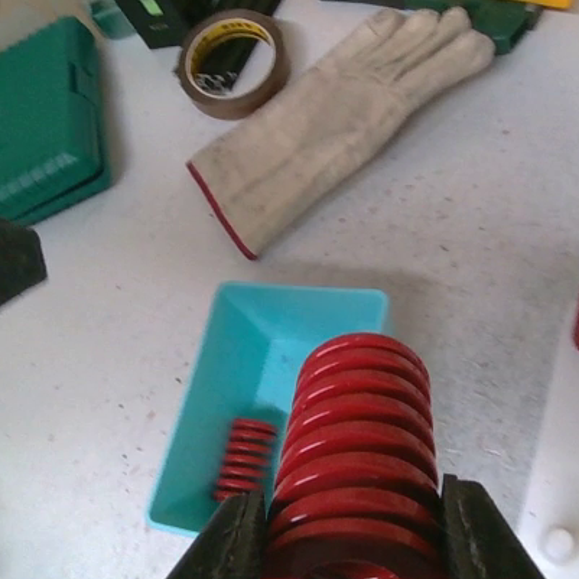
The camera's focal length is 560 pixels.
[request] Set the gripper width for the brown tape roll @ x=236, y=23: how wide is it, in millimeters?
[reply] 95 millimeters
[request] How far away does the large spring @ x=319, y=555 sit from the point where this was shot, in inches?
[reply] 3.1 inches
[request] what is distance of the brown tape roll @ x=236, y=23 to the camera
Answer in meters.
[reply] 0.499 meters
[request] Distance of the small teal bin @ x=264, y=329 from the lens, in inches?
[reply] 14.9 inches
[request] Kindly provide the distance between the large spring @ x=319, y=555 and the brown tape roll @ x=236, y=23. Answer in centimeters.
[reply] 52.2 centimeters
